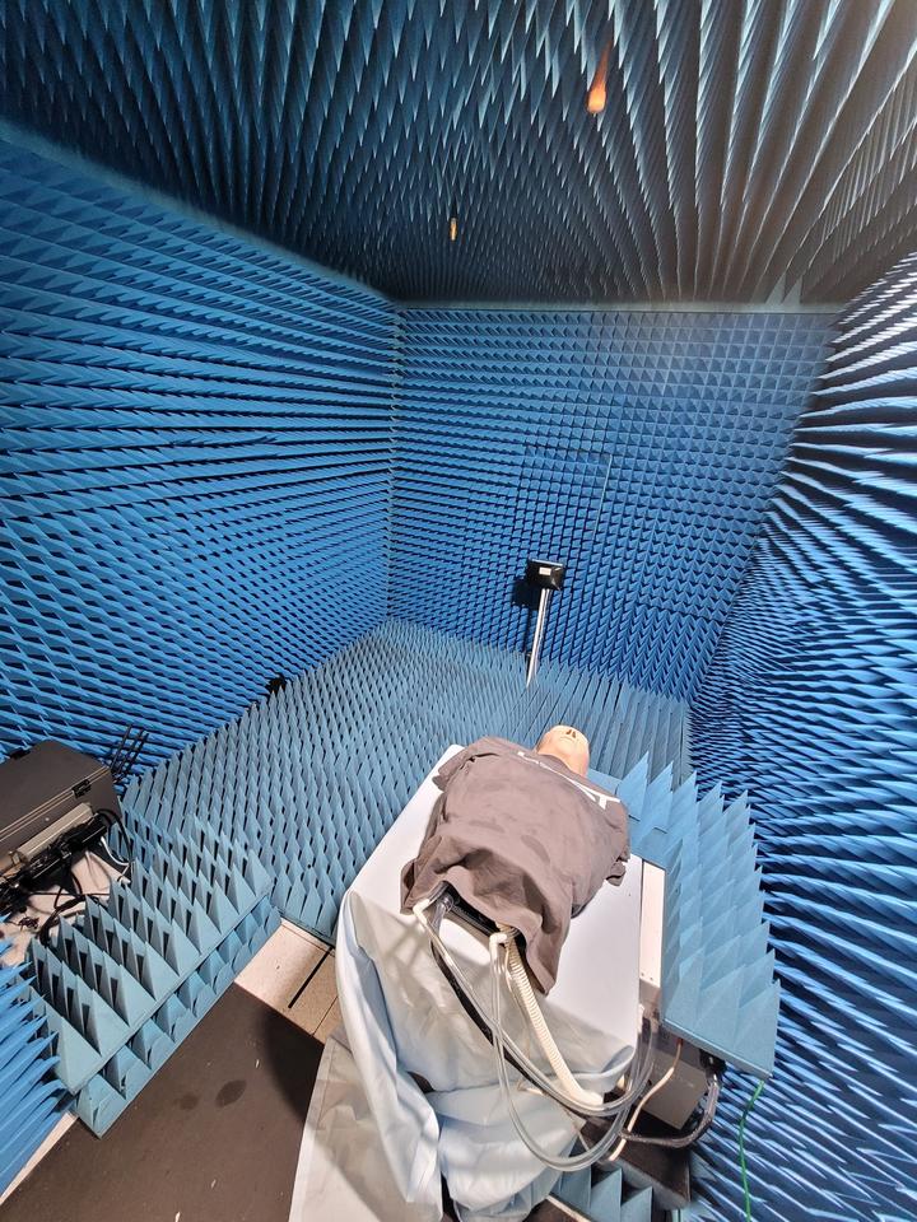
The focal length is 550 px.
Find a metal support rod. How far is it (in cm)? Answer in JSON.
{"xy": [538, 635], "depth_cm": 382.2}
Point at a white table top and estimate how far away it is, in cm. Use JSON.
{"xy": [429, 998], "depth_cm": 127.3}
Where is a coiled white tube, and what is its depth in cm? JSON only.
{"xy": [541, 1025], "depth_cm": 104.5}
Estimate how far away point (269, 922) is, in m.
2.29
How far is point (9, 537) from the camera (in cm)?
208.7
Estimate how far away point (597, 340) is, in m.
3.45
